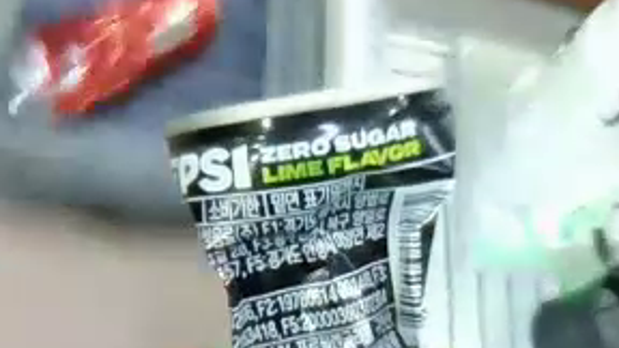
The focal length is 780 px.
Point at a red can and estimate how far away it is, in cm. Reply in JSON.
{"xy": [119, 44], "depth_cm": 44.4}
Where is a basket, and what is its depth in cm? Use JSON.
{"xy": [3, 11], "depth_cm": 46.3}
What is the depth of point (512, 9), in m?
1.801
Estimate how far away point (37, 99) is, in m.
0.433
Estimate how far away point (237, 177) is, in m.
0.127
